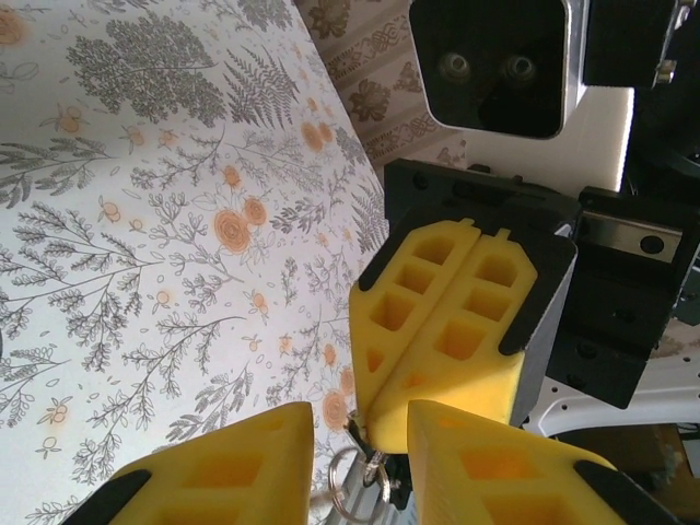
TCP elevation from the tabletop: 213 mm.
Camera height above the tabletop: 268 mm.
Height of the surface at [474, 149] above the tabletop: 239 mm.
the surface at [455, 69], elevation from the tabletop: 248 mm.
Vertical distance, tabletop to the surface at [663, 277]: 280 mm.
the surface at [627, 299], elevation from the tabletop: 269 mm.
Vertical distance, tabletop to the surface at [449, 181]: 230 mm.
